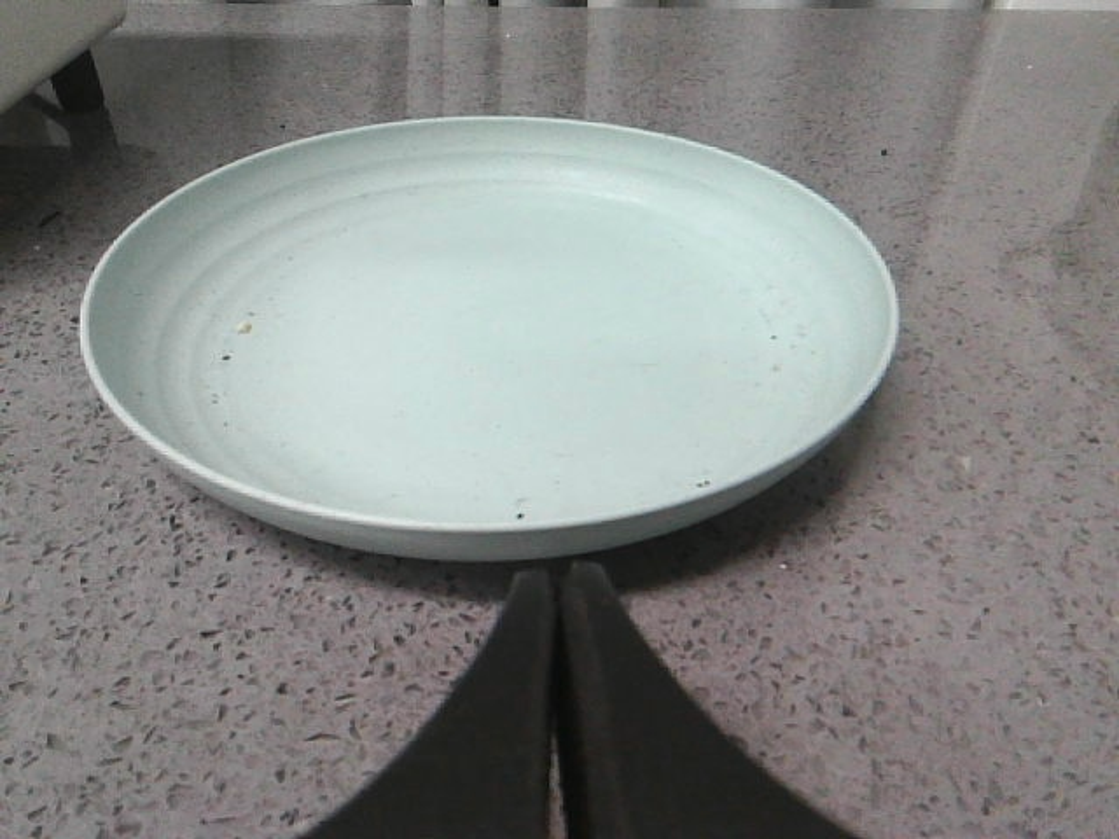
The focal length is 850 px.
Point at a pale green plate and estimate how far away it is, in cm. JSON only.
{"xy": [490, 334], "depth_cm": 24.0}
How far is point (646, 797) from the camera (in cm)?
6.5
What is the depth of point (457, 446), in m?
0.203
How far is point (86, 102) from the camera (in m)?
0.374
